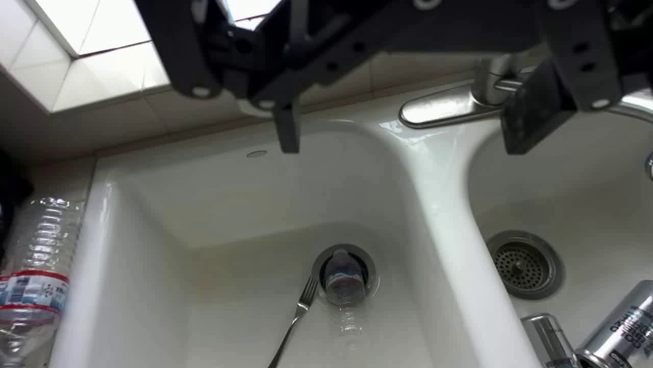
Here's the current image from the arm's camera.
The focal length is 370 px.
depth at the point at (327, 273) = 0.448 metres
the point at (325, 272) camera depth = 0.458 metres
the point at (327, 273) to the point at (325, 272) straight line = 0.011 metres
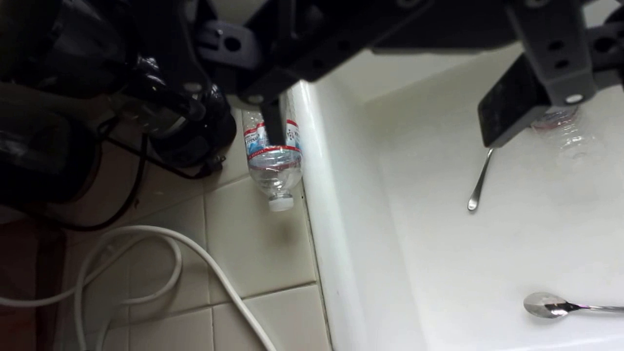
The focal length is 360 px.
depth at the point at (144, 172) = 0.527 metres
